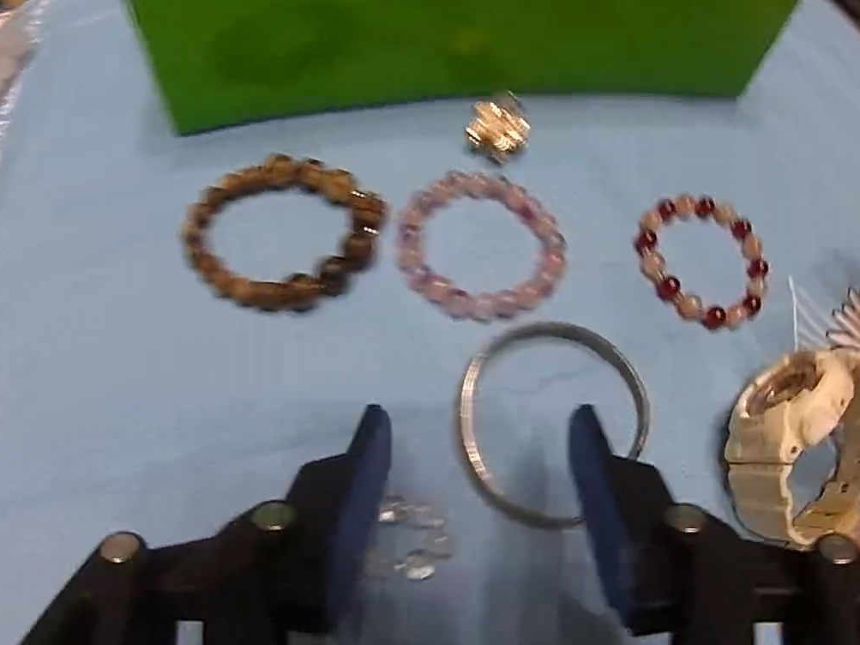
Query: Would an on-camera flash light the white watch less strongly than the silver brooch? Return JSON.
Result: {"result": "no"}
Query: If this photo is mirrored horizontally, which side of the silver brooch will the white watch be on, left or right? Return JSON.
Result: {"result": "left"}
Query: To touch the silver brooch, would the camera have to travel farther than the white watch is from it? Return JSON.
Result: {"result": "yes"}
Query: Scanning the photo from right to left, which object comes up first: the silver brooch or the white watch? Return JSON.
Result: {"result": "the white watch"}
